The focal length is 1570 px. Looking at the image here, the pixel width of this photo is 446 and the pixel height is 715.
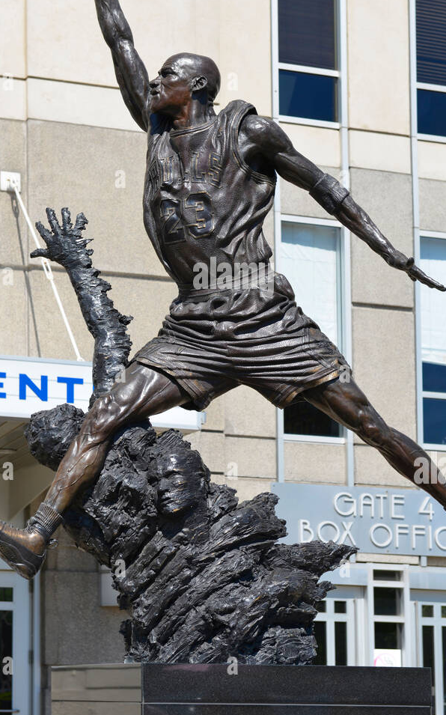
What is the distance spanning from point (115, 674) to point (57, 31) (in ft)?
33.1

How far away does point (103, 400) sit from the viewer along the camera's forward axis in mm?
7255

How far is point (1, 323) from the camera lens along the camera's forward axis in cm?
1517

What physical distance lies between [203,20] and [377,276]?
11.2 feet

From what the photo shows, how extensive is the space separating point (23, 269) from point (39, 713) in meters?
4.34

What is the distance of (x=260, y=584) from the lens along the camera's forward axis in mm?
7172

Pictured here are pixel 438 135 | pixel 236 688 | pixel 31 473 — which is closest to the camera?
pixel 236 688

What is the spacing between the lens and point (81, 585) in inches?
609

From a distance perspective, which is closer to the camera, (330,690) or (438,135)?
(330,690)

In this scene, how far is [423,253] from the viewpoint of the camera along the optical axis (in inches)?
700

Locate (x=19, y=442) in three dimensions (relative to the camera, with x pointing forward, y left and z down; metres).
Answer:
(14.25, 1.84, 0.77)

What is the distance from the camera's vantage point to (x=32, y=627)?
611 inches

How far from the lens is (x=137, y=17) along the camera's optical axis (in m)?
16.0

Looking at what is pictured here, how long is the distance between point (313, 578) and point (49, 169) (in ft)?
29.1

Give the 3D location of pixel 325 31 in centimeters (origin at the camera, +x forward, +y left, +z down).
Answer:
(1755, -115, -367)

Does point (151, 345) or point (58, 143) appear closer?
point (151, 345)

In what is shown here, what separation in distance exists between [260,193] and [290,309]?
58cm

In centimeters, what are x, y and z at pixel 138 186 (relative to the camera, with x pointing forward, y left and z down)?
(1585, 85, -173)

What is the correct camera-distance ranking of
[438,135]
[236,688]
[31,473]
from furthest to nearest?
[438,135] → [31,473] → [236,688]

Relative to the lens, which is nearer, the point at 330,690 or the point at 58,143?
the point at 330,690

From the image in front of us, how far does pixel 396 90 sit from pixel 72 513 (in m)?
11.2

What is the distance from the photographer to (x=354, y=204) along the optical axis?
7.58m

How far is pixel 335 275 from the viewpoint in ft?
57.0
